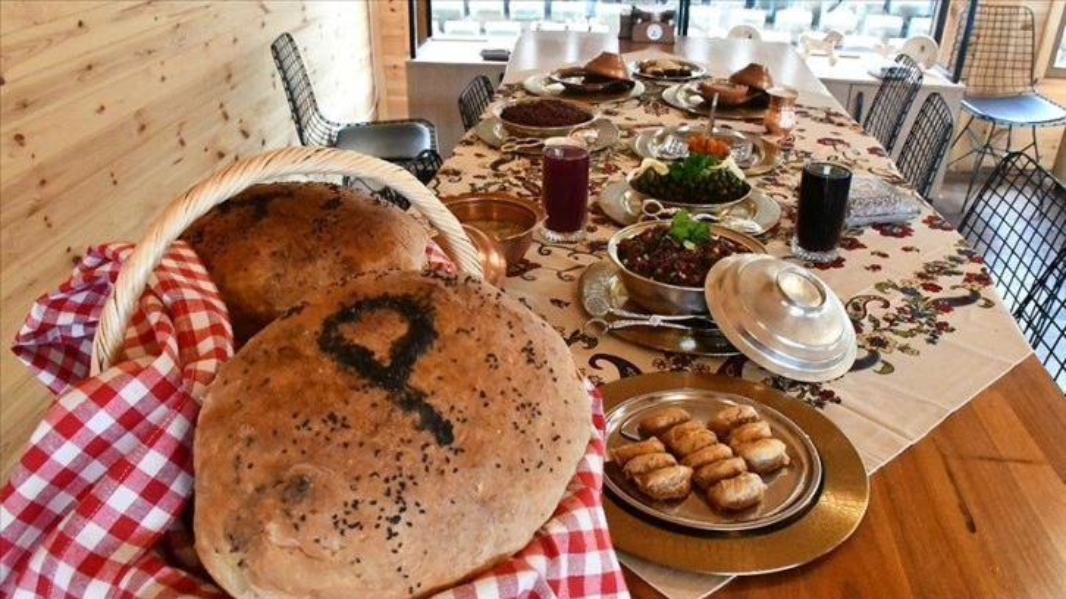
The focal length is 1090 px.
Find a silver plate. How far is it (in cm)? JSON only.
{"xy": [696, 504], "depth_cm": 133.2}
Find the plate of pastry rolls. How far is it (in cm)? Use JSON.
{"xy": [709, 460], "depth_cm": 136.0}
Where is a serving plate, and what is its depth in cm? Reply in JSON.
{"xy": [758, 542], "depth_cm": 128.4}
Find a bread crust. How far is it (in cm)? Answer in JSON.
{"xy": [297, 244], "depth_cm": 124.2}
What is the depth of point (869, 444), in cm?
148.9
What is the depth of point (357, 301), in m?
1.080
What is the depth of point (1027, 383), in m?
1.622
